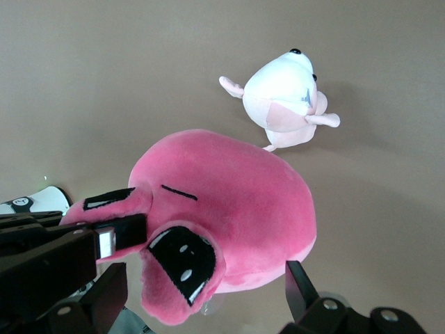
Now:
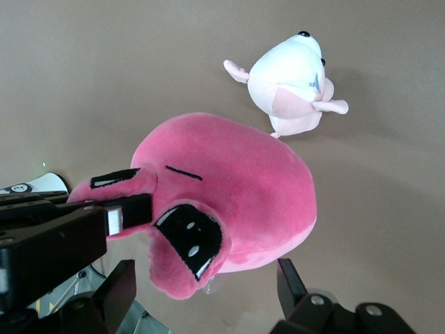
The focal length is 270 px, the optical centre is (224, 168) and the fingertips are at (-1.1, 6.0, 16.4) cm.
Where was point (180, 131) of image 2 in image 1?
[176, 150]
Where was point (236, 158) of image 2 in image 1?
[232, 177]
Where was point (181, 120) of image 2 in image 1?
[178, 138]
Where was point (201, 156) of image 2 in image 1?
[197, 176]
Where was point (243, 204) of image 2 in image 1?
[239, 224]
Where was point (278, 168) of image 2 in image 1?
[275, 186]
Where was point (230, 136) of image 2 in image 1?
[226, 154]
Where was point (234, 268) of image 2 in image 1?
[231, 289]
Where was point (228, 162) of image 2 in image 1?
[224, 181]
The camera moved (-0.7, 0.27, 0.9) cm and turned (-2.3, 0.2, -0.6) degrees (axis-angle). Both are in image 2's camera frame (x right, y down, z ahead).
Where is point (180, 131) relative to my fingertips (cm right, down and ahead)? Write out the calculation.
Match in image 1: (176, 150)
Lens distortion: small
Without the rotation = (176, 150) rotated by (2.3, -0.2, 0.6) degrees = (175, 139)
Disparity in y = 139 − 131 = 8 px, too small to triangulate
Estimated depth ≈ 19.0 cm
Right of the camera = (x − centre x) × depth ÷ focal length = (180 − 224) × 19.0 ÷ 270 = -3.1 cm
Down from the camera = (y − centre y) × depth ÷ focal length = (131 − 168) × 19.0 ÷ 270 = -2.6 cm
Offset = (right, down, depth) − fingertips = (-3.1, -2.6, 19.0) − (-1.1, 6.0, 16.4) = (-2.0, -8.6, 2.6) cm
Between the fingers? no
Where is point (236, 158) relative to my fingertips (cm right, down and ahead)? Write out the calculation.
Match in image 1: (232, 177)
Lens distortion: small
Without the rotation = (232, 177) rotated by (2.3, -0.2, 0.6) degrees = (231, 166)
Disparity in y = 166 − 158 = 8 px, too small to triangulate
Estimated depth ≈ 18.1 cm
Right of the camera = (x − centre x) × depth ÷ focal length = (236 − 224) × 18.1 ÷ 270 = 0.8 cm
Down from the camera = (y − centre y) × depth ÷ focal length = (158 − 168) × 18.1 ÷ 270 = -0.7 cm
Offset = (right, down, depth) − fingertips = (0.8, -0.7, 18.1) − (-1.1, 6.0, 16.4) = (1.9, -6.7, 1.7) cm
Between the fingers? no
